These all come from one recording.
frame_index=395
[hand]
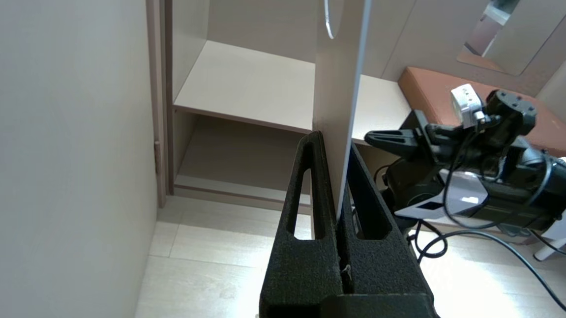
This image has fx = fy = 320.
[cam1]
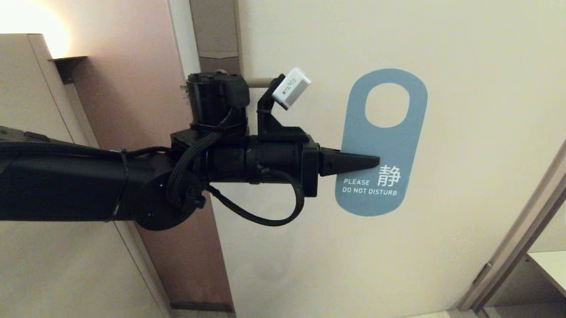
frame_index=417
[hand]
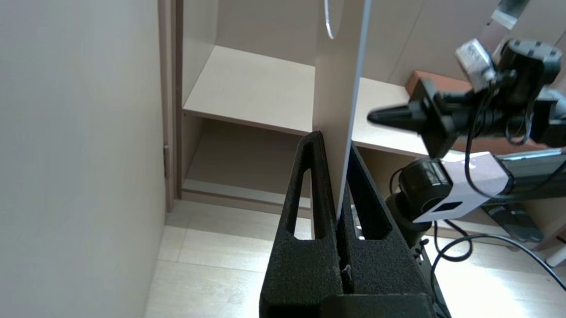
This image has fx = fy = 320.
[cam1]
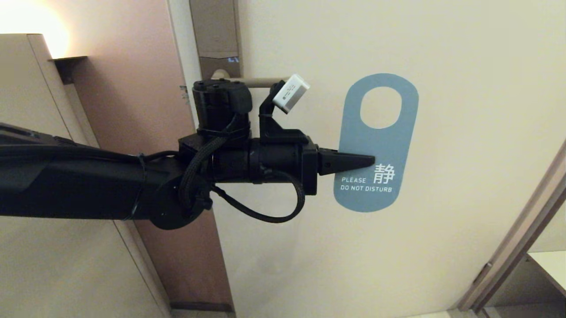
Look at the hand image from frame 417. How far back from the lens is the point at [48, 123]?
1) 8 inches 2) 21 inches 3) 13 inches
3
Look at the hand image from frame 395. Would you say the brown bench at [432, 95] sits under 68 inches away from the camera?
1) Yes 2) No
1
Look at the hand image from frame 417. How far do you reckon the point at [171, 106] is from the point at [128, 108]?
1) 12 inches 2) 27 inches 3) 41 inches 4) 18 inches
1
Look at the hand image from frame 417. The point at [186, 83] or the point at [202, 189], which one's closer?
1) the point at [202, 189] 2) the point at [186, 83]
2
